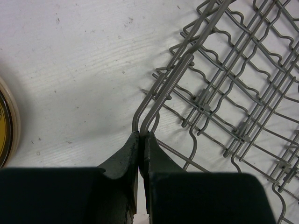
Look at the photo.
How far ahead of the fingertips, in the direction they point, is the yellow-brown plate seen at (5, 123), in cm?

Approx. 2.3 centimetres

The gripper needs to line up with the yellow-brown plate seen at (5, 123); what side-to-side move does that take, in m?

0.125 metres to the left

